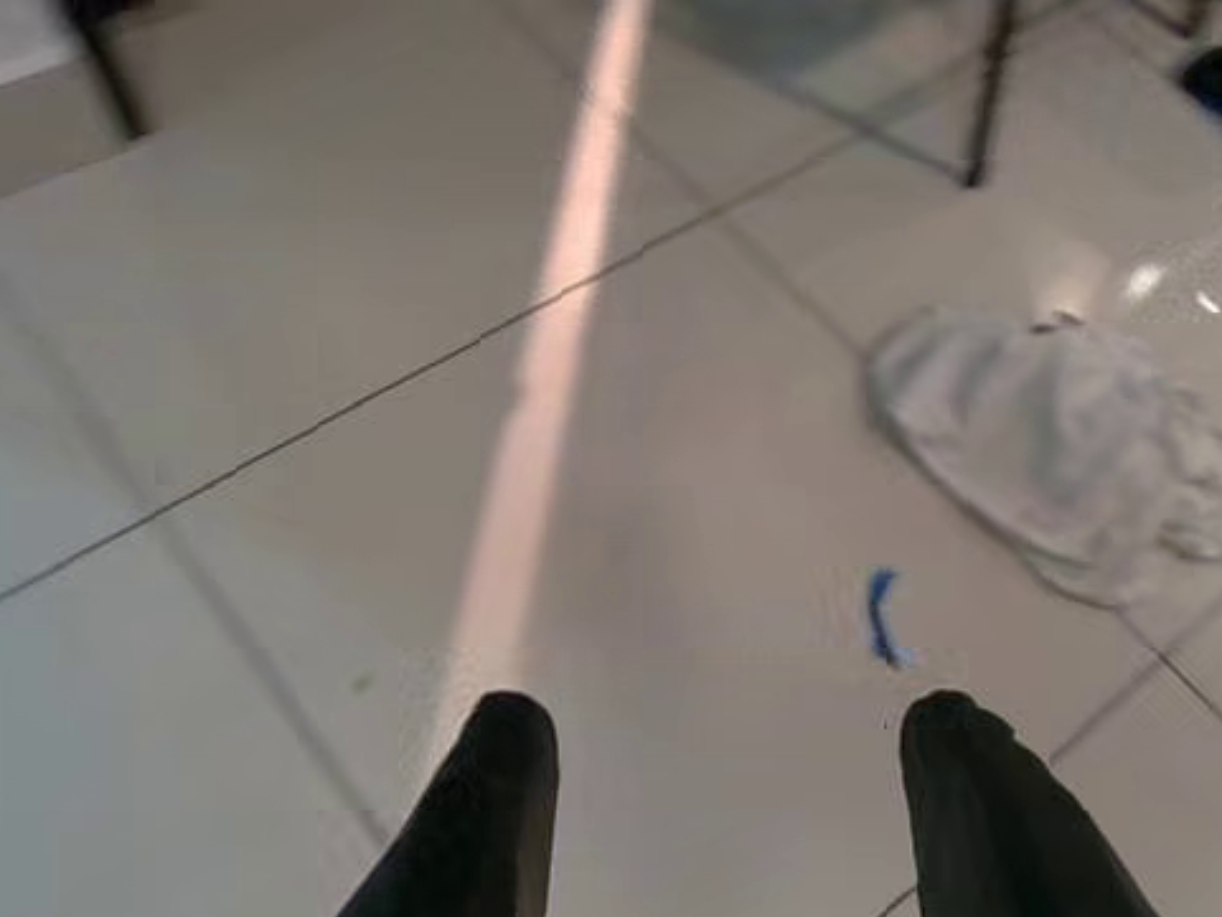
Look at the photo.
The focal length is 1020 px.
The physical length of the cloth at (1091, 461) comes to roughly 31 cm.
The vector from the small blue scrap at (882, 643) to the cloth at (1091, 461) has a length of 24 cm.
